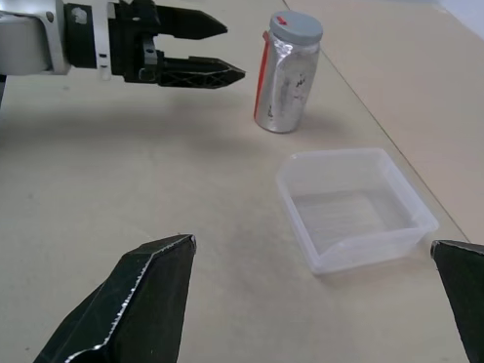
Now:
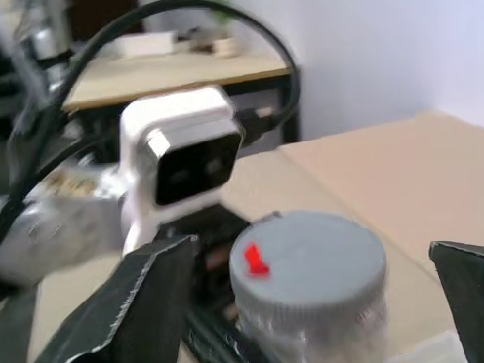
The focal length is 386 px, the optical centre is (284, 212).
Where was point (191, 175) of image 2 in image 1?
out of view
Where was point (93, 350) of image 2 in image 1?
on the gripper
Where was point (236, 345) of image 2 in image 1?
moved
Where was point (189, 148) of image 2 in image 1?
out of view
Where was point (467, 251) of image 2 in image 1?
on the gripper
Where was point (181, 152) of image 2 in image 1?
out of view
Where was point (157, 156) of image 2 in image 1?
out of view
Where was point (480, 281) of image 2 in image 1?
on the gripper
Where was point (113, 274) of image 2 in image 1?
on the gripper
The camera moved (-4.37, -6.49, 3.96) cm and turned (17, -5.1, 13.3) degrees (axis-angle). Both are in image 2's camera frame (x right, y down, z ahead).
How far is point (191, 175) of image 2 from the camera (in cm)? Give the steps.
In image 1: out of view, so can't triangulate
Depth by eye ≈ 18.3 cm
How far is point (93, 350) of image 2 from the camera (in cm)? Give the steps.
In image 1: it moves with the camera, so can't triangulate
Depth by eye ≈ 5.8 cm
